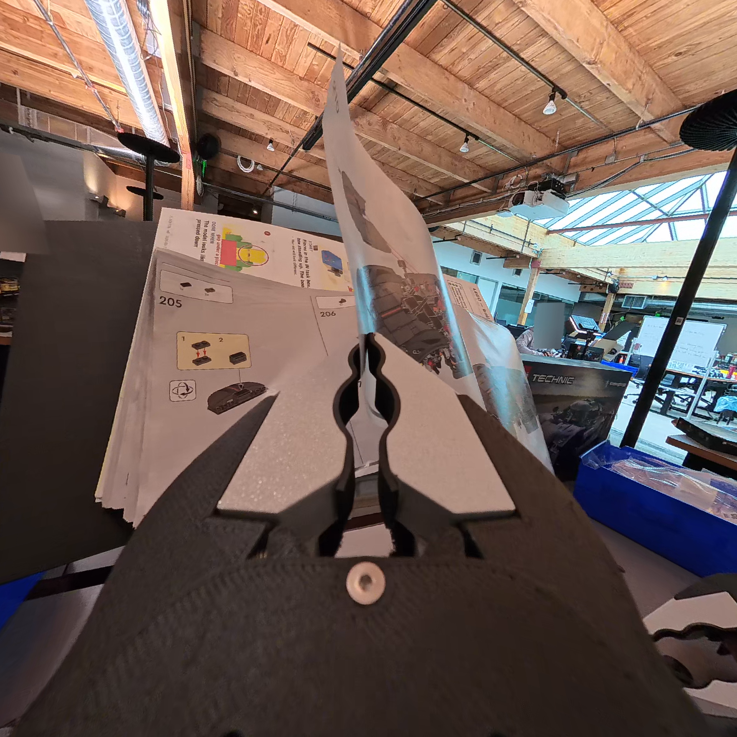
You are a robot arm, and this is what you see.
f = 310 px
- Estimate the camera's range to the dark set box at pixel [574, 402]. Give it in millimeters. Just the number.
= 611
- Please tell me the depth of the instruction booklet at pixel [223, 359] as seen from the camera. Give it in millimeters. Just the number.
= 243
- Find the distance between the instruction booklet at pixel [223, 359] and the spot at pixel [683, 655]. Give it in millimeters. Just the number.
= 567
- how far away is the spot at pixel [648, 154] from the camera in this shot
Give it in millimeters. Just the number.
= 3571
